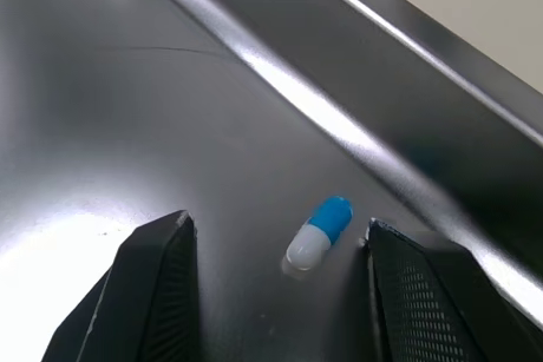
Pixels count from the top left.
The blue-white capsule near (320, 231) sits 10cm from the camera.
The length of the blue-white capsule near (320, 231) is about 2cm.
